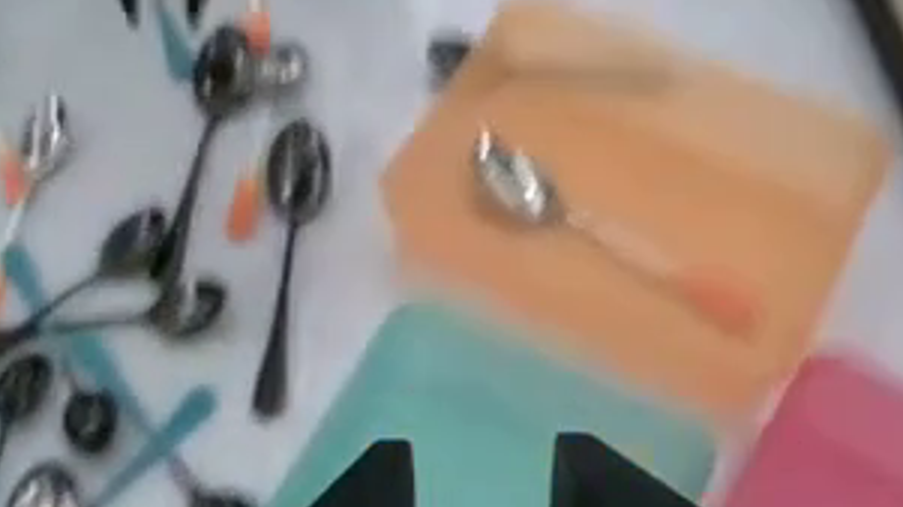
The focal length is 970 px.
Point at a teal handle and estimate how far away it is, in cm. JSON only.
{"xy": [196, 406], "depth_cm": 58.4}
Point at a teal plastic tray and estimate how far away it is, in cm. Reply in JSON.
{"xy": [457, 388], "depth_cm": 58.0}
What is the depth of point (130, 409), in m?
0.585
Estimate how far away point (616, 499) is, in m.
0.088
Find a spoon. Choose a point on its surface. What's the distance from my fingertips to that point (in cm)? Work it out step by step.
Where the fingertips would meet: at (472, 482), depth ≈ 10.9 cm
Spoon: at (517, 187), depth ≈ 62.5 cm
Forward = object depth - fingertip depth = 62.5 - 10.9 = 51.6 cm
Right of the fingertips ≈ 7.9 cm
Down from the fingertips ≈ -10.2 cm
Distance = sqrt(forward^2 + right^2 + down^2) = sqrt(51.6^2 + 7.9^2 + (-10.2)^2) = 53.2 cm
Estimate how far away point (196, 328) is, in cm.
60.1
